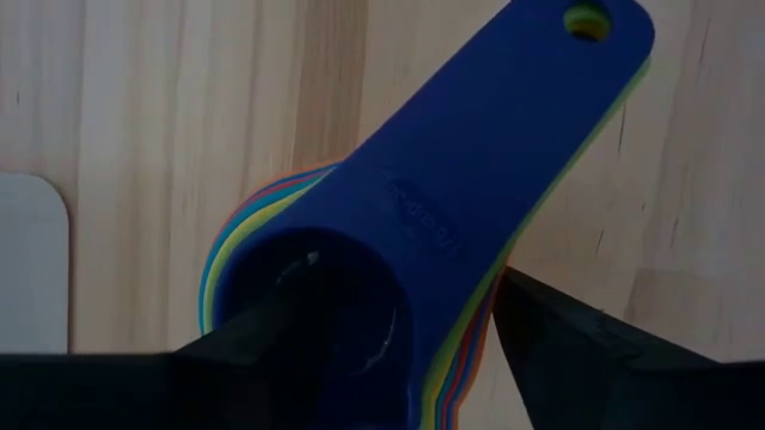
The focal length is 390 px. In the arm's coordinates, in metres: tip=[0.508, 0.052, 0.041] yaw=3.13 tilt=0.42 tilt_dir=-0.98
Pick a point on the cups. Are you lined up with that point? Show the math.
Cups: at (466, 215)
Spot straight below the gripper: (420, 285)
Offset right in the picture ≈ 0.014 m
Offset up in the picture ≈ 0.020 m
Picture right, in the arm's axes = (cos(yaw), sin(yaw)) = (cos(3.13), sin(3.13)) = (-1.000, 0.012)
Picture up, in the arm's axes = (-sin(yaw), cos(yaw)) = (-0.012, -1.000)
Move = offset right · picture right + offset up · picture up = 0.014 · (-1.000, 0.012) + 0.020 · (-0.012, -1.000) = (-0.014, -0.020) m
New position = tip + move = (0.508, 0.052) + (-0.014, -0.020) = (0.494, 0.032) m
Distance to move = √((-0.014)² + (-0.020)²) = 0.024 m
Lined up (within 0.02 m)? 0.024 ≥ 0.02, so no
